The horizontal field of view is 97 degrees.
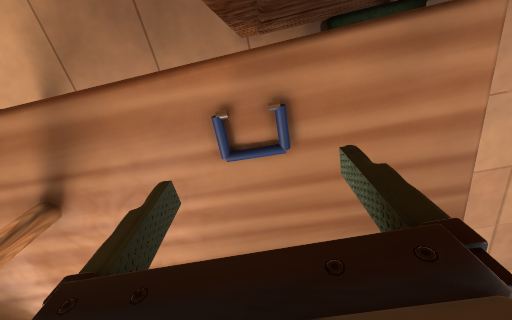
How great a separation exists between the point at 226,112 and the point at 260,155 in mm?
49

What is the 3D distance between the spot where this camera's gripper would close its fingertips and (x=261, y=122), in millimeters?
72

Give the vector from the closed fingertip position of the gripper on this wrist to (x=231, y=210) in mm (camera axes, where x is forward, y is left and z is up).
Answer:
(98, 26, -44)

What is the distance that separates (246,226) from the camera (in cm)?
25.9

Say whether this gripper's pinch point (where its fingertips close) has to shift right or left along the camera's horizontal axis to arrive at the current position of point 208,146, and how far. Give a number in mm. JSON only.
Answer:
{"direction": "left", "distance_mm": 45}

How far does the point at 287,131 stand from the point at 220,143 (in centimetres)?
6.1

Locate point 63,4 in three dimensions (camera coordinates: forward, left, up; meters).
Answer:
(0.844, 0.711, 0.574)

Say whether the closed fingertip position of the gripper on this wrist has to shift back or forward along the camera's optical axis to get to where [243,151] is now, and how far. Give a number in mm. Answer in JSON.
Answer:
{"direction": "forward", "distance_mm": 60}

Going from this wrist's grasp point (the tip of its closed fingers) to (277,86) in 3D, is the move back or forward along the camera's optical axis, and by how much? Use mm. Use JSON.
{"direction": "forward", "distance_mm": 43}

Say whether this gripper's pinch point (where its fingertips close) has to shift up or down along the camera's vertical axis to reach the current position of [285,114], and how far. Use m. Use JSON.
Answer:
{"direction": "up", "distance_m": 0.050}

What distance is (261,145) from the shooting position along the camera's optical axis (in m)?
0.218

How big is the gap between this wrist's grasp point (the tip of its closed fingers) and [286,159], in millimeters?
79

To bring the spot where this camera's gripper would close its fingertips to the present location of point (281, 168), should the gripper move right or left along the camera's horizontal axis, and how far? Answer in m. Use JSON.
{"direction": "right", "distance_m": 0.026}

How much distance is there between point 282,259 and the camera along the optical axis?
0.060 meters

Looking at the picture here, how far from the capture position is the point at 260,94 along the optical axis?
0.198 metres

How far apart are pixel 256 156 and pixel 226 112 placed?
4.8 centimetres

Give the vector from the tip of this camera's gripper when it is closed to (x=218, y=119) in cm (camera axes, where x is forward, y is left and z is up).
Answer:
(4.5, 3.2, 4.6)

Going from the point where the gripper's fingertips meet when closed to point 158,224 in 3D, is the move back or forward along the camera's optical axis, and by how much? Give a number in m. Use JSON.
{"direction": "back", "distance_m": 0.025}

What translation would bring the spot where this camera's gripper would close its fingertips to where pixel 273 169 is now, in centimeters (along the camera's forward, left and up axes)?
(7.6, -1.8, 0.2)

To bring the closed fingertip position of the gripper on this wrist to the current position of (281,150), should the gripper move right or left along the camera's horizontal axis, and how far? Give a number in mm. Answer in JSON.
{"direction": "right", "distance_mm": 24}
